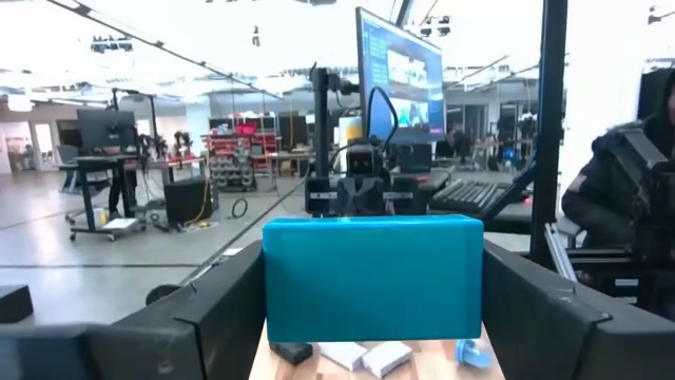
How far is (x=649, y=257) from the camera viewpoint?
71.8 cm

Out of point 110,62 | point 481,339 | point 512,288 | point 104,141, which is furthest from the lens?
point 110,62

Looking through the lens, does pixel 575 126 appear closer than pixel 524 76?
Yes

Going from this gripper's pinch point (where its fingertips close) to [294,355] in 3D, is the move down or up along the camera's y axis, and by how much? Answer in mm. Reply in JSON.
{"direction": "down", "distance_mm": 204}

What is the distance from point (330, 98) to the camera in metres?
1.282

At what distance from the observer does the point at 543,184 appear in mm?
707

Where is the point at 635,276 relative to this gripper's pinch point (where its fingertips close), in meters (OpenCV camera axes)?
(0.616, 0.157, 0.607)

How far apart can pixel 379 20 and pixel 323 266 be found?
115.1 centimetres

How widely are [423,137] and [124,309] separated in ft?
7.539

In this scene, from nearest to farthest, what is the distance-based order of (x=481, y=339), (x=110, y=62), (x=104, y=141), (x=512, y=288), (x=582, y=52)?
1. (x=512, y=288)
2. (x=481, y=339)
3. (x=582, y=52)
4. (x=104, y=141)
5. (x=110, y=62)

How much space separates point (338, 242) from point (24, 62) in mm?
6559

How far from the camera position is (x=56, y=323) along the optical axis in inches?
86.34

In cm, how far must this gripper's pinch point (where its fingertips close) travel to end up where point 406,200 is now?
45.8

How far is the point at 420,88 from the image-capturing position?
4.490ft

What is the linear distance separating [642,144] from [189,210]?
4.435 meters

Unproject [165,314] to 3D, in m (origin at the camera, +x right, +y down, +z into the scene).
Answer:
(-0.031, 0.022, 0.060)

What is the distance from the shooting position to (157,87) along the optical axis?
5.091 meters

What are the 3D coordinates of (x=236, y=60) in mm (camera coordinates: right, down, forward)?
(-1545, -1969, 5058)

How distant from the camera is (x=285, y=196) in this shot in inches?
216.73

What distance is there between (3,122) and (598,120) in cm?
765.3

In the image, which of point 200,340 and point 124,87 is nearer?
point 200,340

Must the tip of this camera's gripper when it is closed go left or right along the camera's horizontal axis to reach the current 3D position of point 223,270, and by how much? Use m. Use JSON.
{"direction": "left", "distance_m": 0.038}

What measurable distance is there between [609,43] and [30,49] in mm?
6982

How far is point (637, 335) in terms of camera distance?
0.175 feet

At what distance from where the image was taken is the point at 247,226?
4.190 m

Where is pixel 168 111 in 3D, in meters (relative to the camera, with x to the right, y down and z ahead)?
(-2.643, -1.253, 5.204)

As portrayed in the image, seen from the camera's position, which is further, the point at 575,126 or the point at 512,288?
the point at 575,126
